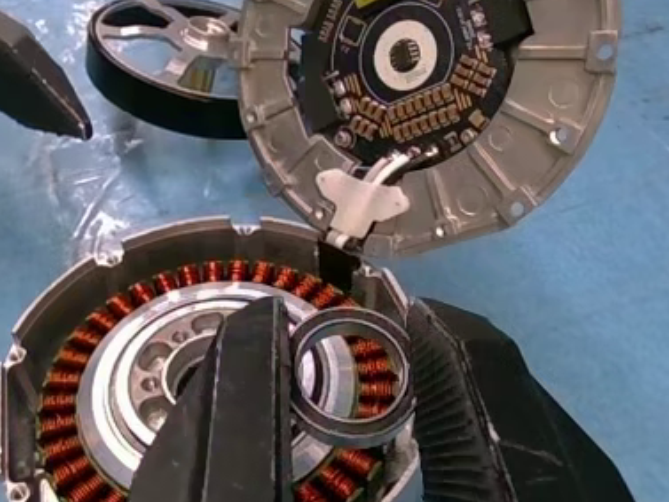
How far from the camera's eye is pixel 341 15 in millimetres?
172

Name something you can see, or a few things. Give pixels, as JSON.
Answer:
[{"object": "small dark ring", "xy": [354, 376]}]

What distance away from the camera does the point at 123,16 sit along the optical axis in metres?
0.261

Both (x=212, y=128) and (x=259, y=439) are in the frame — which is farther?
(x=212, y=128)

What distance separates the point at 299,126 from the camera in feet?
0.586

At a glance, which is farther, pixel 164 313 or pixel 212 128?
pixel 212 128

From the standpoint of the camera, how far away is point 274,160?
0.598 feet

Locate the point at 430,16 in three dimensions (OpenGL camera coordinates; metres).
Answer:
(0.022, 0.054, -0.163)

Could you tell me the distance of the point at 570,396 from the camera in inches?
7.73

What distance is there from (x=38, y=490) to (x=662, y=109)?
27.3 cm

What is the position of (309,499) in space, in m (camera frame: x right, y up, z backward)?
(-0.005, -0.046, -0.131)

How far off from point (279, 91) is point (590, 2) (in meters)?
0.074

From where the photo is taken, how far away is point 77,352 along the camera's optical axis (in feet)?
0.516

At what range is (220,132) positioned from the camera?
237 millimetres

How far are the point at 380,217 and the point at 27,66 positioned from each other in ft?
0.330

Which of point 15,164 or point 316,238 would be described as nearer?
point 316,238

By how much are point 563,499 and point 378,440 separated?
0.148ft

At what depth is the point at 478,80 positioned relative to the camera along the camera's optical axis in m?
0.159
